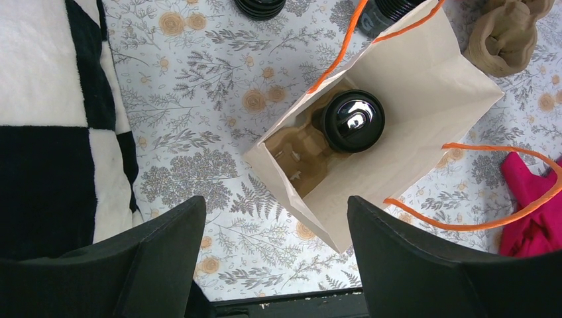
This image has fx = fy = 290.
Moving straight along its axis, the tool tip reaches the level of the paper bag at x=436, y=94 after 16.5 centimetres.
For the fingers to line up with the paper bag, the hand should shift 16.4 centimetres right.
